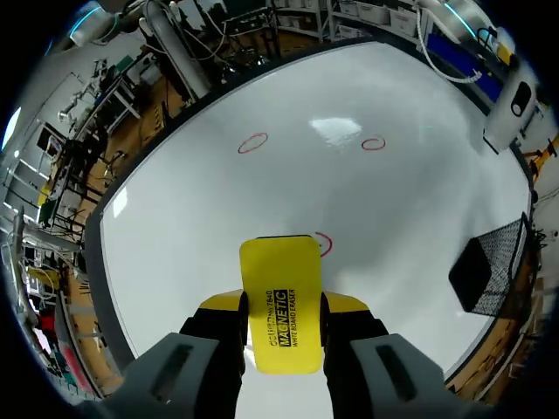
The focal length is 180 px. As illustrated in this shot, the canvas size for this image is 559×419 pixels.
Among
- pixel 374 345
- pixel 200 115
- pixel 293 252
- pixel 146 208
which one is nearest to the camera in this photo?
pixel 374 345

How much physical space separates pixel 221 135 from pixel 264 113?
0.240 ft

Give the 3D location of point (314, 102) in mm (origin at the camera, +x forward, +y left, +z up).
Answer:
(240, -45, 168)

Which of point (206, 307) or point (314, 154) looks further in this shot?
point (314, 154)

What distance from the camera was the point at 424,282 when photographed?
5.68 inches

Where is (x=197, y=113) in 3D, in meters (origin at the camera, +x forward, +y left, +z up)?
(0.286, 0.165, 0.192)

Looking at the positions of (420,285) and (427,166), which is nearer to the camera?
(420,285)

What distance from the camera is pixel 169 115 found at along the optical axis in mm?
822

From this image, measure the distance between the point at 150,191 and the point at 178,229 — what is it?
0.351 ft

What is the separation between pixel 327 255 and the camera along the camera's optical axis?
174 millimetres

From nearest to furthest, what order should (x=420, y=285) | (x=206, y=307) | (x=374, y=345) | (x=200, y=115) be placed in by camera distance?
(x=374, y=345)
(x=206, y=307)
(x=420, y=285)
(x=200, y=115)

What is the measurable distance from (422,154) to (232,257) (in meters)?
0.271

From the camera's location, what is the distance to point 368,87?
0.237 m

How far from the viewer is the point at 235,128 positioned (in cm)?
24.8

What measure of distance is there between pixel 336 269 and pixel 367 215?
6.4cm

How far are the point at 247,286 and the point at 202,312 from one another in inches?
1.23

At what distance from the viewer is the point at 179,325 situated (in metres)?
0.174

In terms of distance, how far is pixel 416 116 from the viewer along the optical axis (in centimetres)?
20.5

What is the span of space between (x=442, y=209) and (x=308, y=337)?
0.673ft

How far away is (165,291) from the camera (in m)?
0.191

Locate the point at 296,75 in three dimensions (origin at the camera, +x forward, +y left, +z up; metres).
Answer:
(0.272, -0.023, 0.257)

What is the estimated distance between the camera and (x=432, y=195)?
169 millimetres

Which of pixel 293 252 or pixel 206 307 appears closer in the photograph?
pixel 206 307
